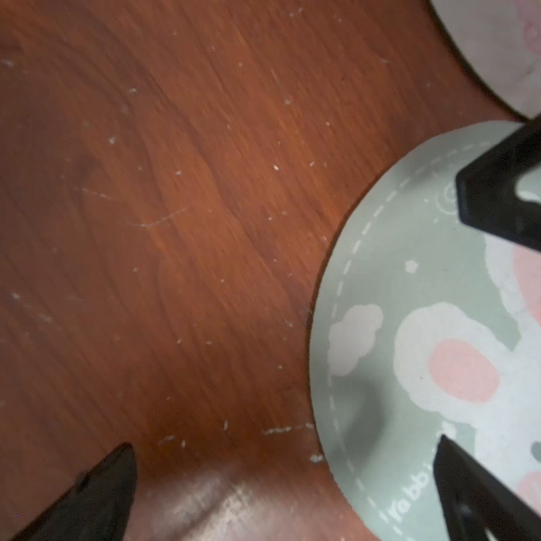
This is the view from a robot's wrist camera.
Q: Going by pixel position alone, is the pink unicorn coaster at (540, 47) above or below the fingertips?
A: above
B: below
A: A
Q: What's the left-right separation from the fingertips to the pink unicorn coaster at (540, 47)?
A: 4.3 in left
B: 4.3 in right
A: B
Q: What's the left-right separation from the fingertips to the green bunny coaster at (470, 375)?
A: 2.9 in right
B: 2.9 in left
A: A
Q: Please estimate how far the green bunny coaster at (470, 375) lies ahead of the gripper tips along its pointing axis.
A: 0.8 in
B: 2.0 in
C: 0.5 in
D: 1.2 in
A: D
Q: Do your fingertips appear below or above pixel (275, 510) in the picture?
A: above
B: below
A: A
